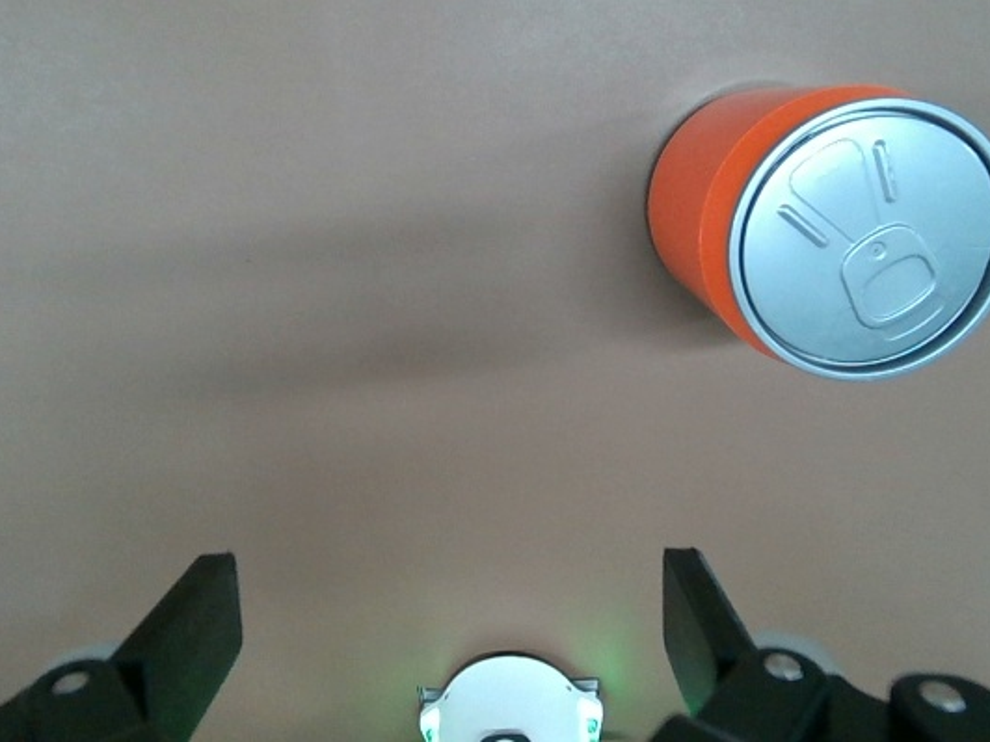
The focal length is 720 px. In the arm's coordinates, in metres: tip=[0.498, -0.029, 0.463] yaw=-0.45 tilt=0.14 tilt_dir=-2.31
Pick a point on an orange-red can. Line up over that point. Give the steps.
Orange-red can: at (830, 229)
Where the gripper would land: (503, 231)
Error right in the image ≈ 0.193 m
Error up in the image ≈ 0.033 m
Image right, in the arm's axes = (cos(yaw), sin(yaw)) = (cos(-0.45), sin(-0.45)) = (0.900, -0.435)
Image up, in the arm's axes = (-sin(yaw), cos(yaw)) = (0.435, 0.900)
Move = error right × image right + error up × image up = 0.193 × (0.900, -0.435) + 0.033 × (0.435, 0.900) = (0.188, -0.054) m
Target = tip + move = (0.498, -0.029) + (0.188, -0.054) = (0.686, -0.083) m
Length of the move = √(0.188² + (-0.054)²) = 0.196 m
Lined up before the move (within 0.02 m)? 0.196 ≥ 0.02, so no
